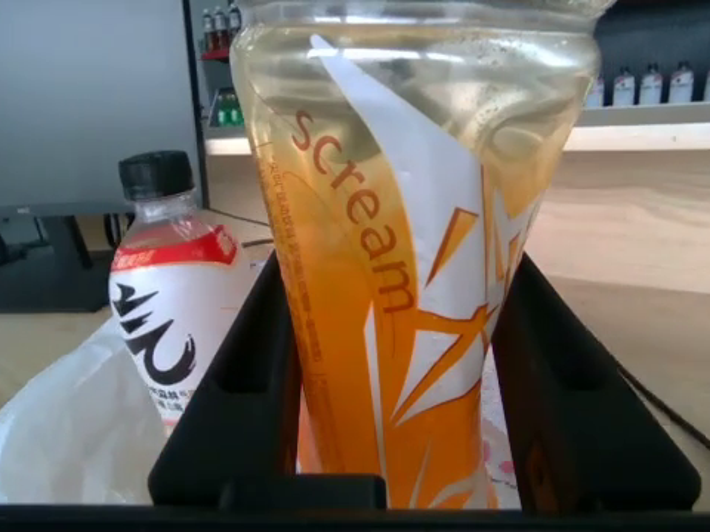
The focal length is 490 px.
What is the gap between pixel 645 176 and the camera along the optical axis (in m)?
0.454

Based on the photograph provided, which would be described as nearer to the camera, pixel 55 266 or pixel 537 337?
pixel 537 337

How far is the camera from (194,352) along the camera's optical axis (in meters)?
0.215

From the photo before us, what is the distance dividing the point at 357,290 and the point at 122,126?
1.916 feet

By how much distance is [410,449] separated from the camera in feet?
0.312

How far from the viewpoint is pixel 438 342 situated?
8.3 centimetres

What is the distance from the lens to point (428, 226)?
0.242 feet

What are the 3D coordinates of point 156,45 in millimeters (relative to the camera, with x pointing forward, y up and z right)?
(526, 241, -217)

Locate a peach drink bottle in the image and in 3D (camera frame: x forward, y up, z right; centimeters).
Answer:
[170, 325], at (20.9, -2.6, -7.9)

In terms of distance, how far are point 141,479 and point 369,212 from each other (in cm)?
24.9

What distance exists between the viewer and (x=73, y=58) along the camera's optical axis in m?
0.544

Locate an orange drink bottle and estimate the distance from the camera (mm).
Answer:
[406,222], 74 mm

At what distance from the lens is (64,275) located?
72.6 cm

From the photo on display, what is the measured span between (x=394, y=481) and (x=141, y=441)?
0.674 feet

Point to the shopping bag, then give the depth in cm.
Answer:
(22,442), 21.4 cm

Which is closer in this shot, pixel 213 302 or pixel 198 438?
pixel 198 438

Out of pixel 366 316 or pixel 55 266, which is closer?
pixel 366 316

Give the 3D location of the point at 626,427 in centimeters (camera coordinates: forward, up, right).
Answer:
(7.2, -2.4, 4.1)

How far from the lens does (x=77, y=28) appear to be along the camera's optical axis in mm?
527

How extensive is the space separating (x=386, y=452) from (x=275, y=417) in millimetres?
30
